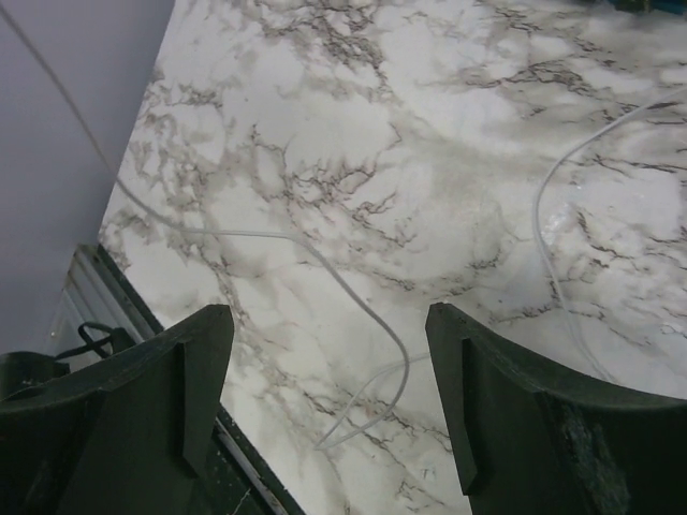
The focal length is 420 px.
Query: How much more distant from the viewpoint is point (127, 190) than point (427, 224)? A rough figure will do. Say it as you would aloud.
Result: Twenty-seven centimetres
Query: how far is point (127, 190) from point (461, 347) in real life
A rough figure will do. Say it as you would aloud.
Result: Fifty-two centimetres
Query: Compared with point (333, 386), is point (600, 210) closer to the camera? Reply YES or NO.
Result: YES
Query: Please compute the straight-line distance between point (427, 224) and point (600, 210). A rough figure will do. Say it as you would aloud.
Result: Nine centimetres
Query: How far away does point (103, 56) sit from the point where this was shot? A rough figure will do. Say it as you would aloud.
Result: Fifty-one centimetres
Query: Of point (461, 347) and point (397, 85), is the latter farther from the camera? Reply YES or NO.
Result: YES
